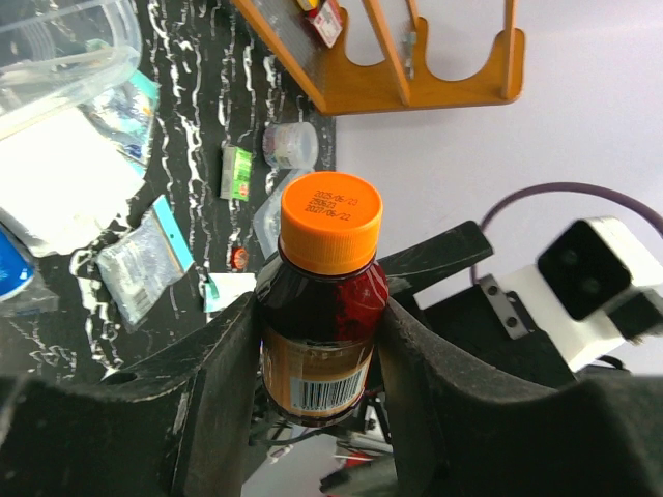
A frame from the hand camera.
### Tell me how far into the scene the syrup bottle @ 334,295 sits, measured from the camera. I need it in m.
It's 0.117 metres away.

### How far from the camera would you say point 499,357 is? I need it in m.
Depth: 0.206 metres.

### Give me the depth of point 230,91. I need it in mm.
Approximately 463 millimetres.

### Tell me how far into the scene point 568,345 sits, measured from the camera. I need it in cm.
It's about 21.1 centimetres away.

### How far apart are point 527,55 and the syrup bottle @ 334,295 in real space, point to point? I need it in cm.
I'd say 72.0 centimetres.

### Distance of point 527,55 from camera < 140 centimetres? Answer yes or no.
yes

